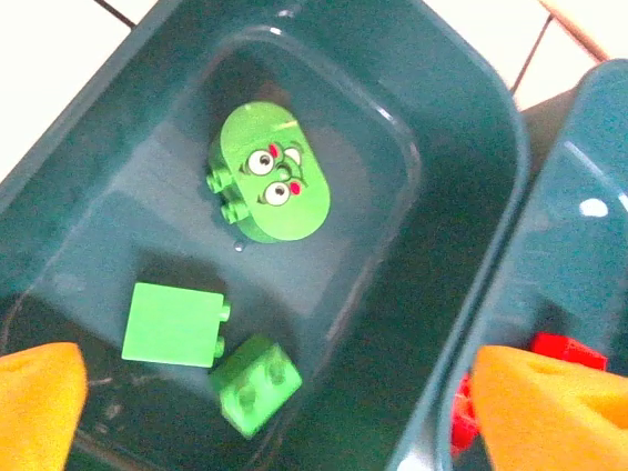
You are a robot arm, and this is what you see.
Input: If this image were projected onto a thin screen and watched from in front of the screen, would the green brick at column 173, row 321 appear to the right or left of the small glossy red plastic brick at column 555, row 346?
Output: left
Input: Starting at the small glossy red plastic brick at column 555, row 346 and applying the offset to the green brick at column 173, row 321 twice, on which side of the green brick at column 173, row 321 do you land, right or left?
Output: left
